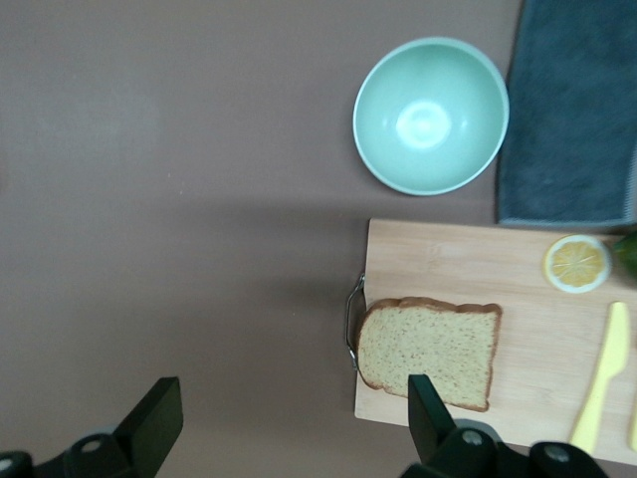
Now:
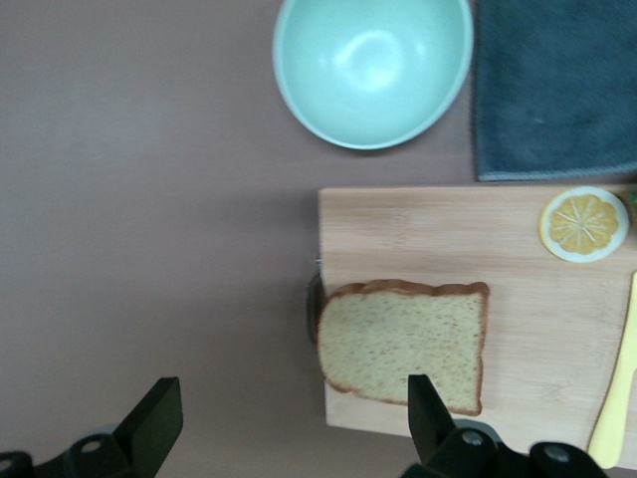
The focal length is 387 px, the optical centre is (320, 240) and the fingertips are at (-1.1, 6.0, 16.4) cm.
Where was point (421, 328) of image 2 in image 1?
[446, 338]
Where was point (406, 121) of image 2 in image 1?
[447, 177]
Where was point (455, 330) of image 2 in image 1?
[473, 341]
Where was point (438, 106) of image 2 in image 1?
[478, 168]
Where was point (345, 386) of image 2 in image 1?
[377, 384]
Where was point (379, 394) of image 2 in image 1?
[405, 392]
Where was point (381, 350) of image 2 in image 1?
[411, 354]
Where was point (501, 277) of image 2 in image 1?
[510, 300]
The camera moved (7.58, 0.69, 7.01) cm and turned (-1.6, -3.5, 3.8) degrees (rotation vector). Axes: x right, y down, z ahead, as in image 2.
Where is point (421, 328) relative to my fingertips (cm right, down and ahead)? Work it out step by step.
In image 1: (446, 338)
Lens distortion: small
With the camera's turn undone = (446, 338) rotated by (1.6, 3.5, -3.8) degrees = (478, 319)
Shift in x = 478 - 421 = 57 px
Pixels from centre = 478 - 320 = 158 px
Depth = (focal length * move right - pixels from centre * move ahead) / shift = (387 * 7.58 - 158 * 7.01) / 57 = (2933.46 - 1107.58) / 57 = 1825.88 / 57 = 32.0 cm
Right of the camera = (x - centre x) * depth / focal length = (421 - 320) * 32.0 / 387 = 8.4 cm
Down from the camera = (y - centre y) * depth / focal length = (328 - 240) * 32.0 / 387 = 7.3 cm
Offset = (right, down, depth) - fingertips = (8.4, 7.3, 32.0) - (-1.1, 6.0, 16.4) = (9.5, 1.3, 15.6) cm
Would the fingertips close on that exact spot? no
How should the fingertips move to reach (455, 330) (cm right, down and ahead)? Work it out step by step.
In image 1: (473, 341)
Lens distortion: small
With the camera's turn undone = (473, 341) rotated by (1.6, 3.5, -3.8) degrees = (506, 321)
Shift in x = 506 - 455 = 51 px
Pixels from centre = 506 - 320 = 186 px
Depth = (focal length * move right - pixels from centre * move ahead) / shift = (387 * 7.58 - 186 * 7.01) / 51 = (2933.46 - 1303.86) / 51 = 1629.6 / 51 = 32.0 cm
Right of the camera = (x - centre x) * depth / focal length = (455 - 320) * 32.0 / 387 = 11.2 cm
Down from the camera = (y - centre y) * depth / focal length = (330 - 240) * 32.0 / 387 = 7.4 cm
Offset = (right, down, depth) - fingertips = (11.2, 7.4, 32.0) - (-1.1, 6.0, 16.4) = (12.3, 1.4, 15.6) cm
Would the fingertips close on that exact spot? no
